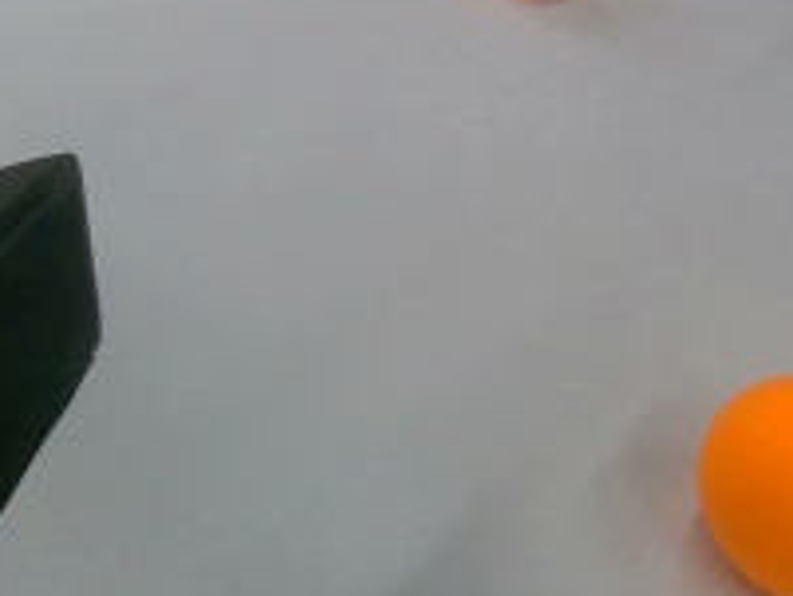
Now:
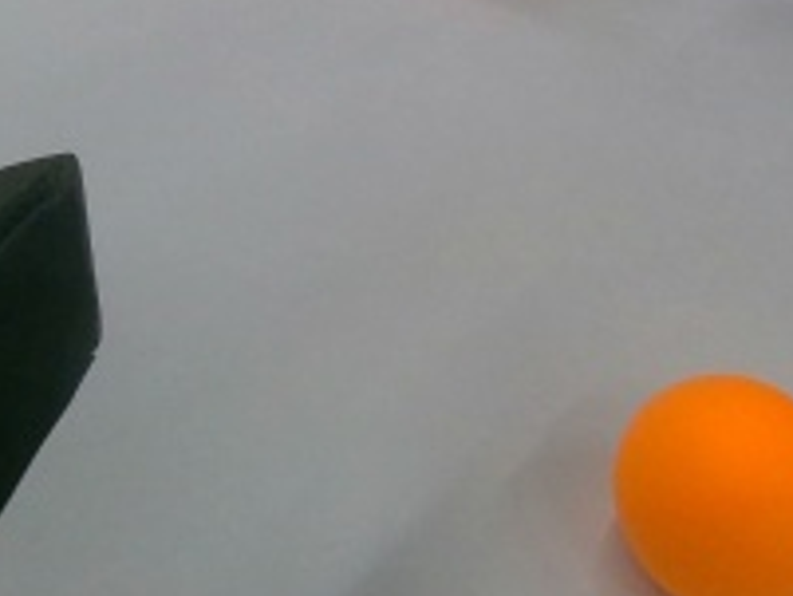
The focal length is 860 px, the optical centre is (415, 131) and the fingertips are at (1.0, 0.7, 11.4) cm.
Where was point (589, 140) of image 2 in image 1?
[655, 157]
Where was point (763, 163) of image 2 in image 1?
out of view
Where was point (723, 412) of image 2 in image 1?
out of view
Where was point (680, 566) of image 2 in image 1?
[767, 558]
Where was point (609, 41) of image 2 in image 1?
[672, 64]
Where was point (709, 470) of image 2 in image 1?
out of view
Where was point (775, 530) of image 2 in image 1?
out of view
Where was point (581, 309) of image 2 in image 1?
[655, 317]
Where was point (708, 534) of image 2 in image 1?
out of view
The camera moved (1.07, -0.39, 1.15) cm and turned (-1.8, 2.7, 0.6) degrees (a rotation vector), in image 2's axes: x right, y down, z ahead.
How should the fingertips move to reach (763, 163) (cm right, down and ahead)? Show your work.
In image 1: out of view, so can't triangulate
Estimated depth ≈ 28.5 cm
Right of the camera = (x − centre x) × depth / focal length = (763 − 415) × 28.5 / 860 = 11.5 cm
Down from the camera = (y − centre y) × depth / focal length = (163 − 131) × 28.5 / 860 = 1.1 cm
From the fingertips = (right, down, depth) − fingertips = (11.5, 1.1, 28.5) − (1.0, 0.7, 11.4) = (10.5, 0.4, 17.1) cm
Between the fingers? no
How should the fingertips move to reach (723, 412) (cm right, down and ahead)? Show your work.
In image 1: out of view, so can't triangulate
Estimated depth ≈ 14.8 cm
Right of the camera = (x − centre x) × depth / focal length = (723 − 415) × 14.8 / 860 = 5.3 cm
Down from the camera = (y − centre y) × depth / focal length = (412 − 131) × 14.8 / 860 = 4.8 cm
From the fingertips = (right, down, depth) − fingertips = (5.3, 4.8, 14.8) − (1.0, 0.7, 11.4) = (4.3, 4.1, 3.4) cm
Between the fingers? no
